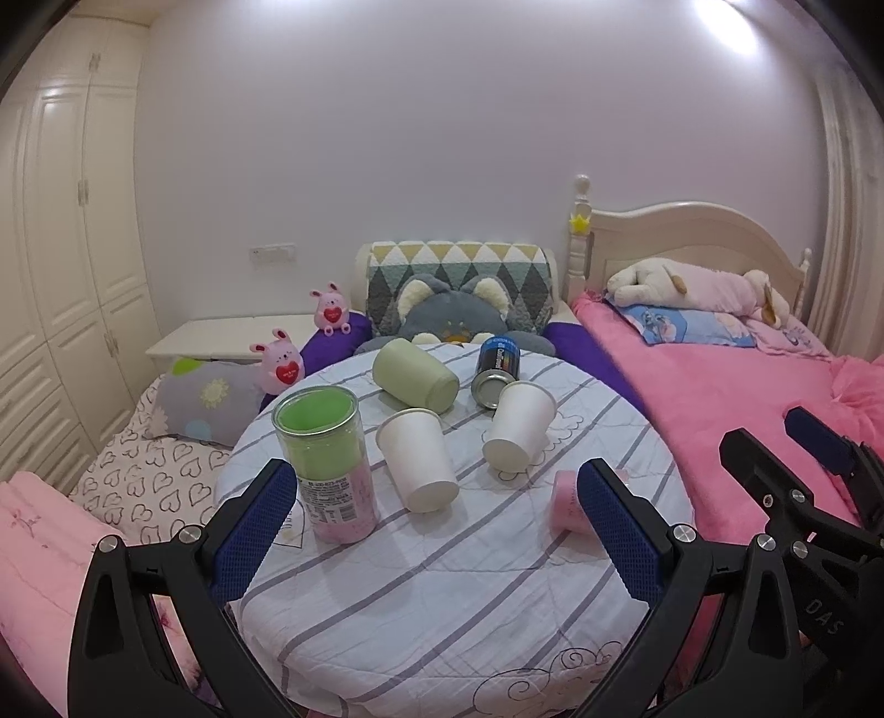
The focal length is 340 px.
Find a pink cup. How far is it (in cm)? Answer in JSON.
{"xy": [566, 515], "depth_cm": 25.8}
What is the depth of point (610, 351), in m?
0.940
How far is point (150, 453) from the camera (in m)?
0.871
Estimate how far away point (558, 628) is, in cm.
19.0
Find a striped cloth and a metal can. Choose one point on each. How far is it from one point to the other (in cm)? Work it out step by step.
Striped cloth: pixel (464, 609), depth ≈ 21.6 cm
Metal can: pixel (498, 355), depth ≈ 46.5 cm
Difference in the image plane ≈ 21.3 cm
Depth difference = 46.5 − 21.6 = 24.9 cm
Total distance = √(difference in the image plane² + depth difference²) = √(21.3² + 24.9²) = 32.8 cm
